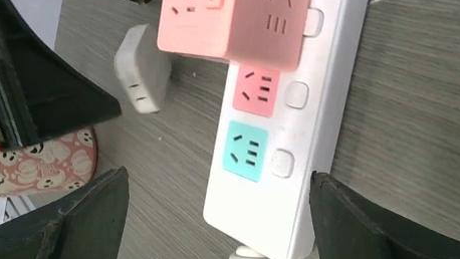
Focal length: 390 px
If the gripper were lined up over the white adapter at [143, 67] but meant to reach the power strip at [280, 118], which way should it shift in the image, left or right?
right
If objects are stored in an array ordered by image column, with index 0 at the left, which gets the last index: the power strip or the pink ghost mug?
the power strip
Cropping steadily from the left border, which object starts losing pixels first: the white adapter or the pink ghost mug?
the pink ghost mug
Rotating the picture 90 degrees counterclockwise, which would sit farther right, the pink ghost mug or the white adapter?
the pink ghost mug
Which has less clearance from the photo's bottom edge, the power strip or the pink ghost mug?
the pink ghost mug
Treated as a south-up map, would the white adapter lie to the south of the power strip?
yes
